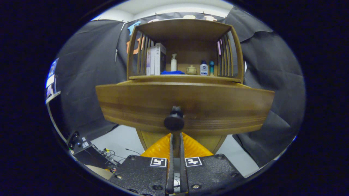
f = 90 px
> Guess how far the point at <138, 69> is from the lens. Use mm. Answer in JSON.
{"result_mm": 459}
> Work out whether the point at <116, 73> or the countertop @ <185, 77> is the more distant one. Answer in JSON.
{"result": "point at <116, 73>"}
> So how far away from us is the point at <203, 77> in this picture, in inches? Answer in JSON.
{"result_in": 12.9}
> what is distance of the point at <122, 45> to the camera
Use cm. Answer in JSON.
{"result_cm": 85.2}
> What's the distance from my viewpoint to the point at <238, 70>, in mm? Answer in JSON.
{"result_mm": 312}
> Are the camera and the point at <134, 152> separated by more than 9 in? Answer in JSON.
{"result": true}
